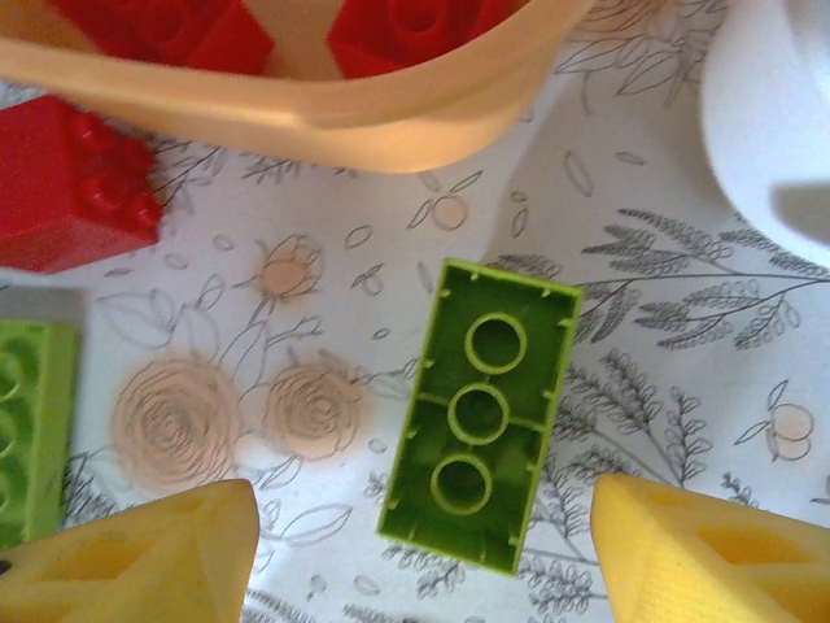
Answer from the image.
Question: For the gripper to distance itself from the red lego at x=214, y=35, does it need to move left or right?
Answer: right

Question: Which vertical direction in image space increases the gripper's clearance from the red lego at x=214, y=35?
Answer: down

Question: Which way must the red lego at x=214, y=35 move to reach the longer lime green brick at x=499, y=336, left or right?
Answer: right

